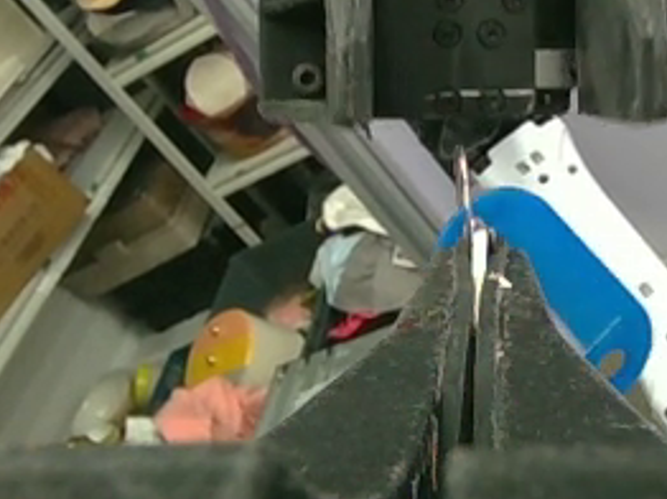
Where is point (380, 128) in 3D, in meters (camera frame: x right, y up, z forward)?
(0.038, 0.096, 0.797)

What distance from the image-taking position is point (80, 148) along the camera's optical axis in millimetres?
2783

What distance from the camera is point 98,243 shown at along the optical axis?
289.9cm

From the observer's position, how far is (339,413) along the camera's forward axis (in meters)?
0.090

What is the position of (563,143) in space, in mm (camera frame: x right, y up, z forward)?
(135, 62, 574)

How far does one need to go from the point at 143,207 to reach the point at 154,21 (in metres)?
0.538

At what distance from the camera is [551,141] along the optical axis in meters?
0.576

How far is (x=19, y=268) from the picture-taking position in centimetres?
236.7

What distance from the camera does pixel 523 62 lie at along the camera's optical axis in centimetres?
21.8

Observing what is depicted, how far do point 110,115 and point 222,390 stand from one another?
1.010 meters

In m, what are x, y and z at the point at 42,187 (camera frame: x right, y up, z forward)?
(-0.657, 0.151, 2.459)

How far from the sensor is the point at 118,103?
2.641 meters

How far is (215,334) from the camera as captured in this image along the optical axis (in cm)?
247.6

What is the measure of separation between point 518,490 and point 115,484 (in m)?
0.013

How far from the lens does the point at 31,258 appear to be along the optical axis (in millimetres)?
2407
